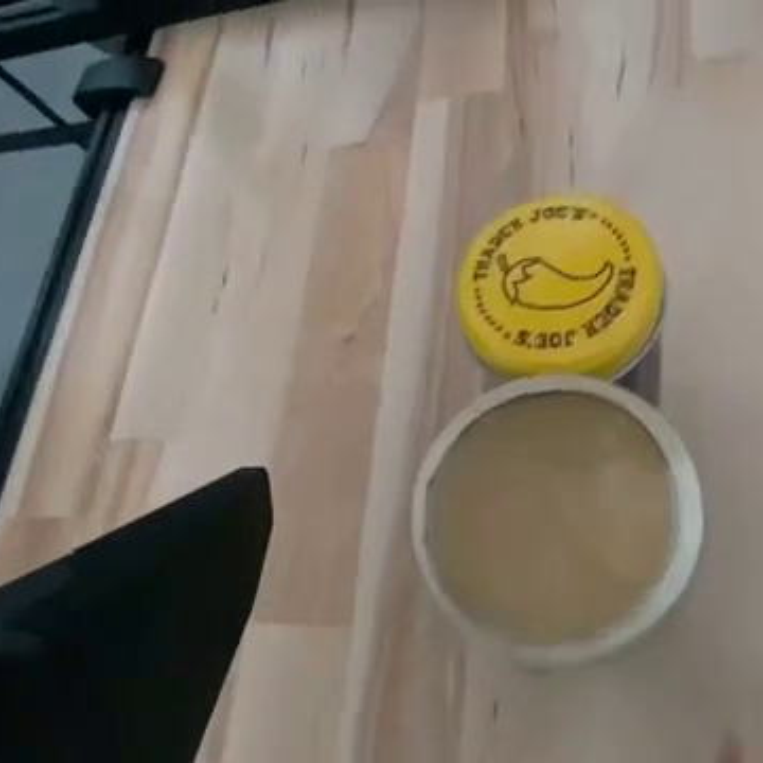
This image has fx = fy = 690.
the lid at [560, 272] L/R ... Right
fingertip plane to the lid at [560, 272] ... 0.06 metres
